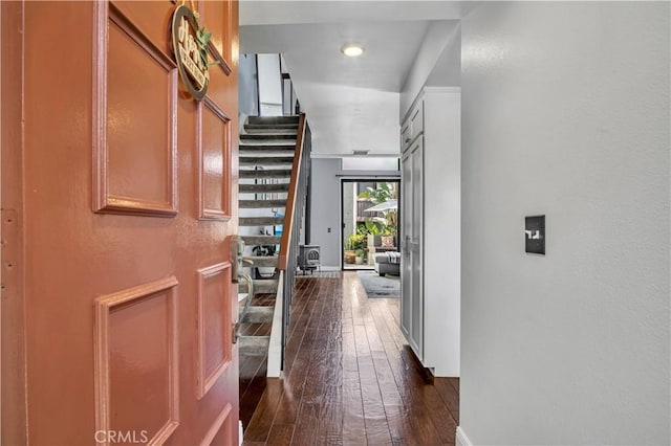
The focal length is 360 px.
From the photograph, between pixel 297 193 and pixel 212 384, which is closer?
pixel 212 384

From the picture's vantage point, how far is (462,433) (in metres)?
1.77

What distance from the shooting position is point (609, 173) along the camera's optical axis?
0.79m

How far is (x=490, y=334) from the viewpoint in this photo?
4.77 feet

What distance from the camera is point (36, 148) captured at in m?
0.39

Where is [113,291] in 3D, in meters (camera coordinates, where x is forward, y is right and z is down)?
(0.51, -0.31, 0.10)

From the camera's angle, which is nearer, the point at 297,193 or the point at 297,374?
the point at 297,374

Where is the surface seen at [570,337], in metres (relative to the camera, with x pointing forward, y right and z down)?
(0.93, 0.61, 0.30)

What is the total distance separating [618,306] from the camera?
2.51 ft

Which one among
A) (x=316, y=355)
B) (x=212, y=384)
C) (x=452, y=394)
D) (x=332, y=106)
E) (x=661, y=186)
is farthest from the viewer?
(x=332, y=106)

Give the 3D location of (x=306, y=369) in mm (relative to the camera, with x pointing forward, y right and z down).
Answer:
(2906, -233, 1181)

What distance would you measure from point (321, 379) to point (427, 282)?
1086mm

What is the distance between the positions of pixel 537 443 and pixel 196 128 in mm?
1304

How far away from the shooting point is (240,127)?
16.2ft

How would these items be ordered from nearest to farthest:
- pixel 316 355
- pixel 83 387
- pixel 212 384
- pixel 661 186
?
1. pixel 83 387
2. pixel 661 186
3. pixel 212 384
4. pixel 316 355

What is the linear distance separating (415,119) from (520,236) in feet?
6.58

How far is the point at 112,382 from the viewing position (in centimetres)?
51

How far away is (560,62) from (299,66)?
268 cm

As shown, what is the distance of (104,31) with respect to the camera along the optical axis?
48 centimetres

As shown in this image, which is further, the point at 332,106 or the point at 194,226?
the point at 332,106

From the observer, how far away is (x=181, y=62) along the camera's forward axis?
695 millimetres

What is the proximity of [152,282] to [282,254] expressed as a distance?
2.07 m

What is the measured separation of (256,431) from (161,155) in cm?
191
